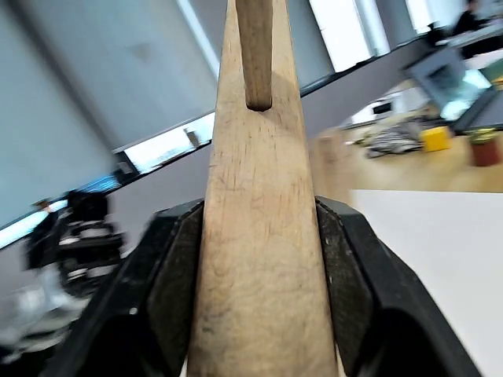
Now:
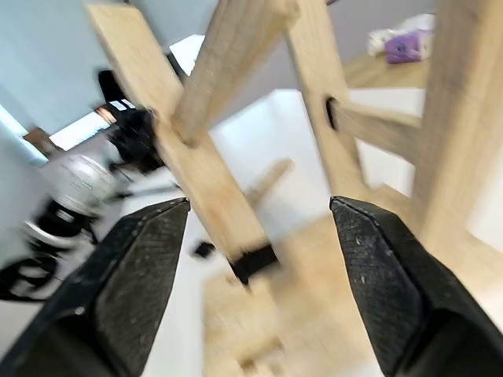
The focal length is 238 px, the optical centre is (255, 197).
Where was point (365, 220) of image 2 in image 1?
on the gripper
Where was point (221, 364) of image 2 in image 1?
out of view
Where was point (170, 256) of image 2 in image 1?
on the gripper
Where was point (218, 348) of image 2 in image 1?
out of view
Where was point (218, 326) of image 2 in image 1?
out of view
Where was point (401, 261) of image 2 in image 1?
on the gripper
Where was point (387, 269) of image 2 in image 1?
on the gripper
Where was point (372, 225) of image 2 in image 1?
on the gripper
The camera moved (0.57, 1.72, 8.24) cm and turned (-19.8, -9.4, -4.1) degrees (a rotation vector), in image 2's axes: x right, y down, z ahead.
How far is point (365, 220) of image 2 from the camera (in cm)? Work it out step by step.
In image 1: it moves with the camera, so can't triangulate
Estimated depth ≈ 7.1 cm
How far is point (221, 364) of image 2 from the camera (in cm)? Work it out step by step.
In image 1: out of view, so can't triangulate
Estimated depth ≈ 21.5 cm
